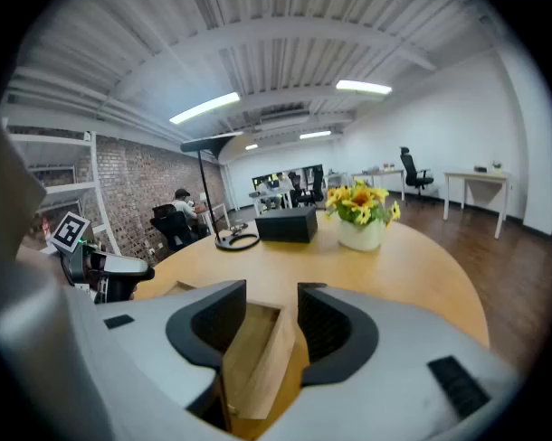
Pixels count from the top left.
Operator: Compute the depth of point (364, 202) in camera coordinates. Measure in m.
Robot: Approximately 0.302 m
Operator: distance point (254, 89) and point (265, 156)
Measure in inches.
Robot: Approximately 125.6 in
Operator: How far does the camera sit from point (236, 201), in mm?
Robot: Approximately 5696 mm
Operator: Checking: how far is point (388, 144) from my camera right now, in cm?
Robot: Approximately 289.5 cm
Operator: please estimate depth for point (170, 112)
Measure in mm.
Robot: Approximately 1856 mm
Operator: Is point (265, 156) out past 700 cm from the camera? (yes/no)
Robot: No
